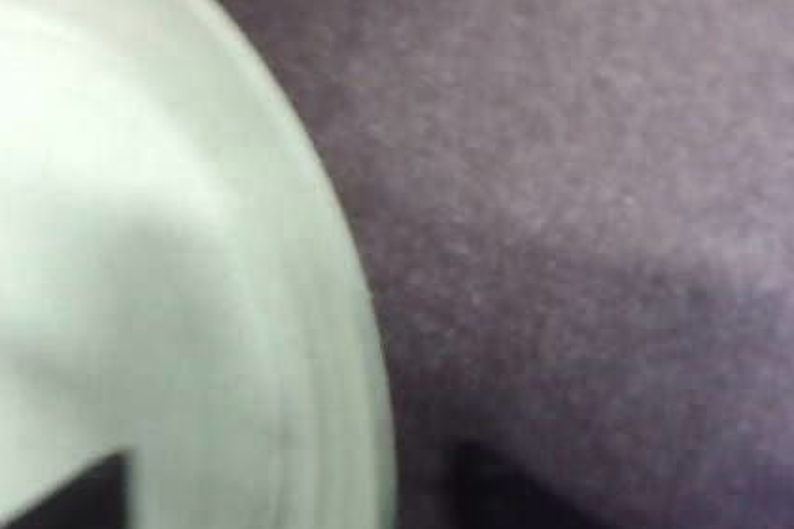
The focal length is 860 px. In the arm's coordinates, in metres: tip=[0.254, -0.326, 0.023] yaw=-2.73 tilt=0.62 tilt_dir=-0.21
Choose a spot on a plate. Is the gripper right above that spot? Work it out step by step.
Plate: at (16, 227)
Where the gripper would land: (310, 468)
Error right in the image ≈ -0.060 m
Error up in the image ≈ 0.040 m
Image right, in the arm's axes = (cos(yaw), sin(yaw)) = (cos(-2.73), sin(-2.73)) = (-0.916, -0.400)
Image up, in the arm's axes = (-sin(yaw), cos(yaw)) = (0.400, -0.916)
Move = error right · image right + error up · image up = -0.060 · (-0.916, -0.400) + 0.040 · (0.400, -0.916) = (0.071, -0.013) m
Goal = tip + move = (0.254, -0.326) + (0.071, -0.013) = (0.325, -0.339) m
Distance to move = √(0.071² + (-0.013)²) = 0.072 m
Lined up (within 0.02 m)? 0.072 ≥ 0.02, so no
